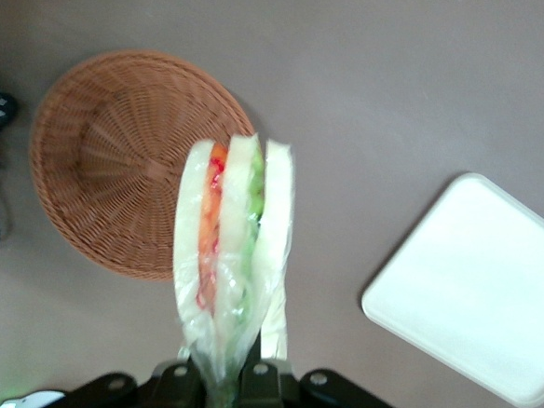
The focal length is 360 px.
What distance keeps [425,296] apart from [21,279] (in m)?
0.63

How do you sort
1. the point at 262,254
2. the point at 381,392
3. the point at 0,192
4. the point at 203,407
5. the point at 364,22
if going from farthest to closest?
the point at 381,392 → the point at 0,192 → the point at 364,22 → the point at 262,254 → the point at 203,407

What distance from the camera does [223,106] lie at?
0.44 m

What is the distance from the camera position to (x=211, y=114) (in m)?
0.47

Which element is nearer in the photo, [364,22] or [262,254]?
[262,254]

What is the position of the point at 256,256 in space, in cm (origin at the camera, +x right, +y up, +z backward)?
(-0.6, -2.0, -13.6)

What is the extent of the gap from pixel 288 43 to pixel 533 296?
1.735ft

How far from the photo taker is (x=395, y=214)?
1.708ft

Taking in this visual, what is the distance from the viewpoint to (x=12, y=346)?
0.60m

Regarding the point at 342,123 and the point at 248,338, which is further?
the point at 342,123

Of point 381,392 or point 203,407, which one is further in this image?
point 381,392

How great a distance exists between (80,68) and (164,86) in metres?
0.10

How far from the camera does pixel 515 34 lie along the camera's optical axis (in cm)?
45.2

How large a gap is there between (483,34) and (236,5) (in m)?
0.32

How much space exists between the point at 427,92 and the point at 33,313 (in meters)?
0.68

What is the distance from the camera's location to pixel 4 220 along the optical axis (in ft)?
1.76

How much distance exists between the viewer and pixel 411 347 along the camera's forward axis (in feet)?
1.91

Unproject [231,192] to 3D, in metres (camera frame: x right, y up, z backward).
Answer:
(-0.016, 0.005, -0.143)

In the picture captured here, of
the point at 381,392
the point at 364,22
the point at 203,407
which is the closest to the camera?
the point at 203,407

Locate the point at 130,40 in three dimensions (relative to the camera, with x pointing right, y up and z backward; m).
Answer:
(-0.180, 0.209, -0.465)

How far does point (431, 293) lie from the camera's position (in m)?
0.55

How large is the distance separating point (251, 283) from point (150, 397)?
0.05 meters

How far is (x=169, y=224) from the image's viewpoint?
1.694ft
